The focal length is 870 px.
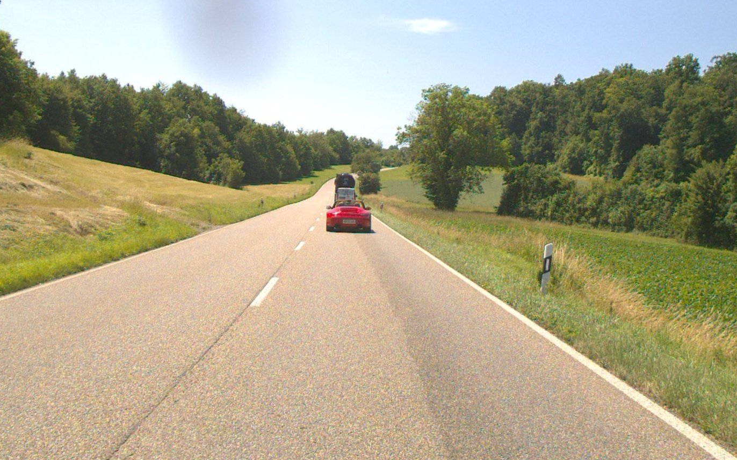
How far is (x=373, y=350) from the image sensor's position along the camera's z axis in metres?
8.64

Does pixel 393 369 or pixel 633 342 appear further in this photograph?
pixel 633 342

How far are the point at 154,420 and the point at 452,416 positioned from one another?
2058 mm

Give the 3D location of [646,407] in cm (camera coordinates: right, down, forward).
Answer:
(205, 125, 643)

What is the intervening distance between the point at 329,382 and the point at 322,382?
0.06 meters

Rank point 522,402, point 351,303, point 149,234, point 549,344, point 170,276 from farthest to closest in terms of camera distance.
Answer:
point 149,234, point 170,276, point 351,303, point 549,344, point 522,402

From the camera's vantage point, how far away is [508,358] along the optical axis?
837 cm

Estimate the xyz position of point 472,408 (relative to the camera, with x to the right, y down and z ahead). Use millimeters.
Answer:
(777, 1263, 6493)

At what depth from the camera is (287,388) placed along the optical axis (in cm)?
700

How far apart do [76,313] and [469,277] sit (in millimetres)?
7876

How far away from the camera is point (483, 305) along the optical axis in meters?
12.3

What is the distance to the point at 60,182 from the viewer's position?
46454 millimetres

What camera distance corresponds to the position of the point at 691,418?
245 inches

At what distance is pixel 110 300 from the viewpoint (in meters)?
12.4

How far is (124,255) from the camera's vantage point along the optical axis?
20321mm

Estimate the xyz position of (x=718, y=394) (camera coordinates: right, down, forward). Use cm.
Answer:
(256, 115, 635)

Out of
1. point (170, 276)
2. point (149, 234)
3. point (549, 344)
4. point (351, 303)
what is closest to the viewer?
point (549, 344)

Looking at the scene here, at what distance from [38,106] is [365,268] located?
63786 mm

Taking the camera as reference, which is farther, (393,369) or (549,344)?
(549,344)

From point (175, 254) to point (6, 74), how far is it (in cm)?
5895

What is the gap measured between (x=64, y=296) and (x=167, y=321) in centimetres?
325

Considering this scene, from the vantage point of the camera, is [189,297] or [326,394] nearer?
[326,394]

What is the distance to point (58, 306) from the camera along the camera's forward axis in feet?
39.0
